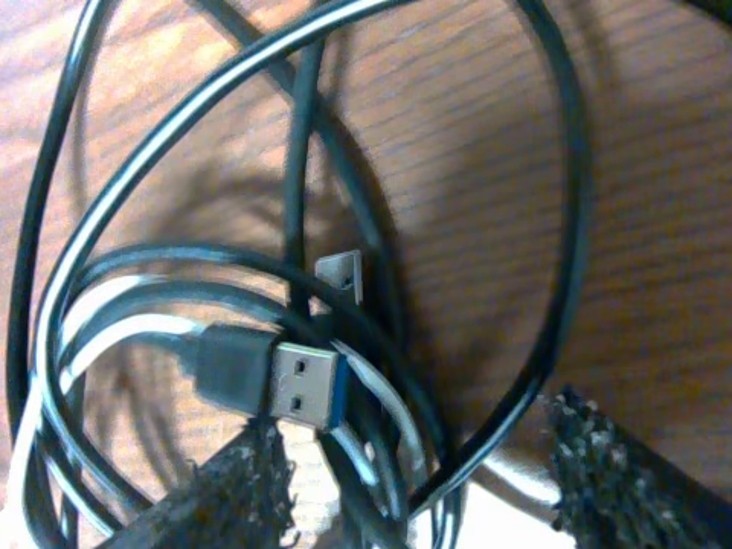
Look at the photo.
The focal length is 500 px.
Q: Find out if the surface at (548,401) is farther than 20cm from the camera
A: No
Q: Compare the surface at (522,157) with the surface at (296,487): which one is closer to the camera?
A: The surface at (522,157)
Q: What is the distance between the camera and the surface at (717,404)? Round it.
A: Approximately 8cm
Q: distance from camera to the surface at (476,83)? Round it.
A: Approximately 9cm
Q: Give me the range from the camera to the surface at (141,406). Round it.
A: Approximately 15cm
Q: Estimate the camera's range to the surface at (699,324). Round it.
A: Approximately 8cm
